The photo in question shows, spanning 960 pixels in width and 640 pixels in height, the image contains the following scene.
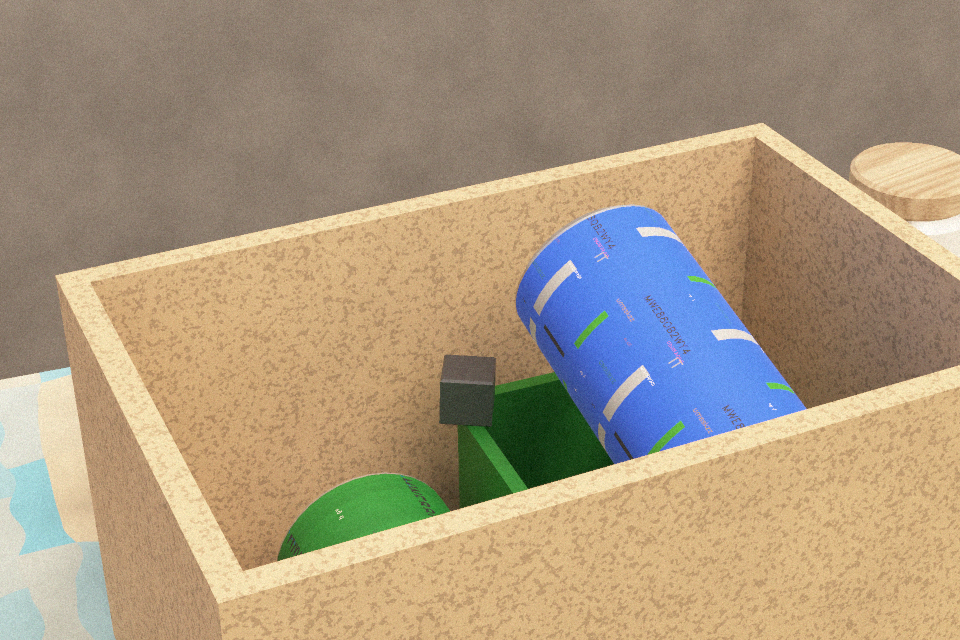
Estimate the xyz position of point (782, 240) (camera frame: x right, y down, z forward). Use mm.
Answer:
(126, -33, 710)

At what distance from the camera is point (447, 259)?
2.215ft

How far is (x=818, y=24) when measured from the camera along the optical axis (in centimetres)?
128.8

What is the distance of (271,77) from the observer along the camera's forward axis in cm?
116.4

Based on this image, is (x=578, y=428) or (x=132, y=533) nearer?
(x=132, y=533)

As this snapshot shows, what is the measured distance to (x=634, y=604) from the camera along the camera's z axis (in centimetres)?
53.2

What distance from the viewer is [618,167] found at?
68.9 cm

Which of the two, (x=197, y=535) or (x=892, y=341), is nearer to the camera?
(x=197, y=535)

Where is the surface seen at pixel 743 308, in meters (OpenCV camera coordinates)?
(0.116, -0.005, 0.753)

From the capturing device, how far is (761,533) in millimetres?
541

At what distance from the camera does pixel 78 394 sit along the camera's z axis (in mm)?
635

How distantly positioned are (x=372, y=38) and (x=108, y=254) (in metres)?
0.24

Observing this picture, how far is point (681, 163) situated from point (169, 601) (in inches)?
11.26

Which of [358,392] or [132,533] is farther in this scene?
[358,392]

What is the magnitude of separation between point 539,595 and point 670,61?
807 mm

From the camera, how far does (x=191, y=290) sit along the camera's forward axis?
0.63m

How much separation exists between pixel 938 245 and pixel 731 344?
0.324 feet
